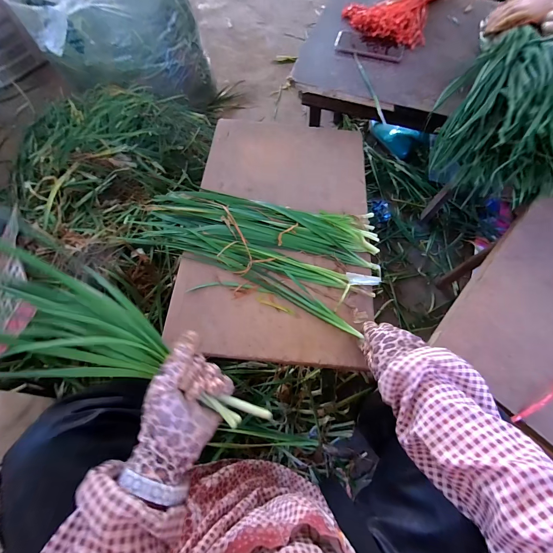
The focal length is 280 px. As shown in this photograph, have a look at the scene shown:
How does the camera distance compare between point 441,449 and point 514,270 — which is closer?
point 441,449

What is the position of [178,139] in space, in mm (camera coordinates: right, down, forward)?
(-304, -427, 864)

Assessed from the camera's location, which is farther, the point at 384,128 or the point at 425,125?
the point at 384,128

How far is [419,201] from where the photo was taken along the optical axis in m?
1.000

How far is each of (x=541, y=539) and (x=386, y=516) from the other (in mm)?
173

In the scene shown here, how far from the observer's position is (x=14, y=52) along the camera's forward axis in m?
1.146

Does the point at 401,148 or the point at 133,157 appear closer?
the point at 133,157

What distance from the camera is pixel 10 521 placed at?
11.04 inches

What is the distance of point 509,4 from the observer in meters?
0.643

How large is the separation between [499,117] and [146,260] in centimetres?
79.3

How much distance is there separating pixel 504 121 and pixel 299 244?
1.416 feet

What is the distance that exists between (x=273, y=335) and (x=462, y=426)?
0.267 meters

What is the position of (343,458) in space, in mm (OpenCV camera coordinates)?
(168, 458, 699)

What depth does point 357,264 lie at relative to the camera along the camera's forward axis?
1.678 ft

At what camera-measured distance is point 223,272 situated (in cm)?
49.3

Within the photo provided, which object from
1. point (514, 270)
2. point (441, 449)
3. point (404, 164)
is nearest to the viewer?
point (441, 449)

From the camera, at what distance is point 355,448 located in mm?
701

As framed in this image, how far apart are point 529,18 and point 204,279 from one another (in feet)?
2.962

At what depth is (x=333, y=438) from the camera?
716 millimetres

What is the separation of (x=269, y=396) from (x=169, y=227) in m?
0.453

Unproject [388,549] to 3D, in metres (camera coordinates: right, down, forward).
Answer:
(0.128, 0.313, 0.318)

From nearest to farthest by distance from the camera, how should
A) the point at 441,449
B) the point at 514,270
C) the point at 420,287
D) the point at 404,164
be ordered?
the point at 441,449, the point at 514,270, the point at 420,287, the point at 404,164

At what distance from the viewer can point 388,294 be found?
0.874 m
